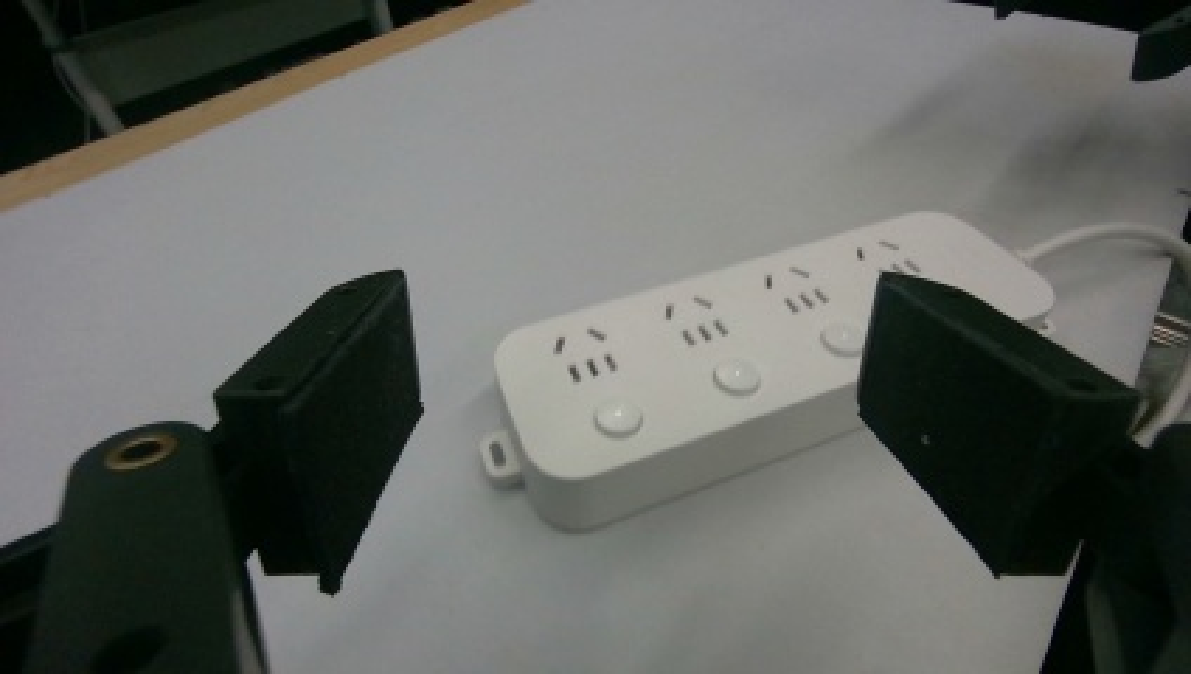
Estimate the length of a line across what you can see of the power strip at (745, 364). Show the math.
True size: about 21.6 cm
Edges: (480, 453), (1029, 270)
Size in the image = sqrt((1029 - 480)^2 + (453 - 270)^2) = 579 px
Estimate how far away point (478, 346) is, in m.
0.26
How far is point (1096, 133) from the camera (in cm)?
35.9
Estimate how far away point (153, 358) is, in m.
0.26
